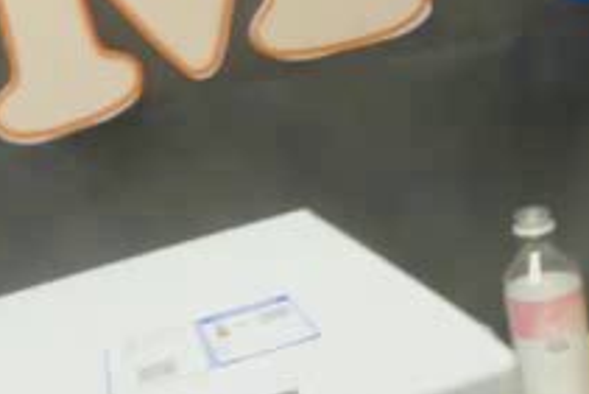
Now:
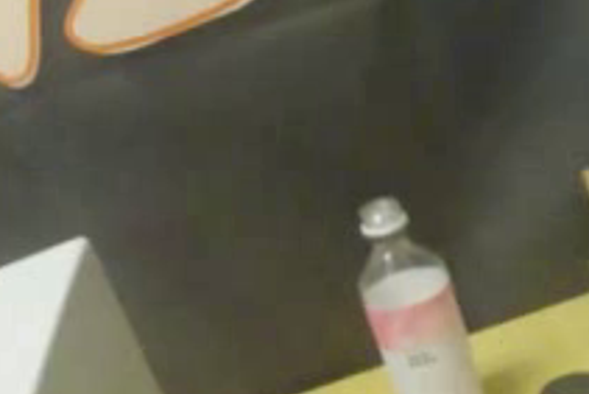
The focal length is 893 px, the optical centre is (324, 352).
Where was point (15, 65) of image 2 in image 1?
[200, 58]
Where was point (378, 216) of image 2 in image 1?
[530, 220]
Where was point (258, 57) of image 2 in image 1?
[396, 83]
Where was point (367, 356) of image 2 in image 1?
hidden
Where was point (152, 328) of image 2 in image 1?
hidden
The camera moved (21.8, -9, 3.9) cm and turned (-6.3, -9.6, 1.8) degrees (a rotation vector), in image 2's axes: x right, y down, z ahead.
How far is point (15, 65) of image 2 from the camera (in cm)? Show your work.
Same point in image 1: (200, 58)
Lens distortion: too large to triangulate
Estimated depth ~ 57.9 cm
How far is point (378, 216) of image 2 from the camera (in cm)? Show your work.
Same point in image 1: (530, 220)
Lens distortion: too large to triangulate
Estimated depth ~ 56.0 cm
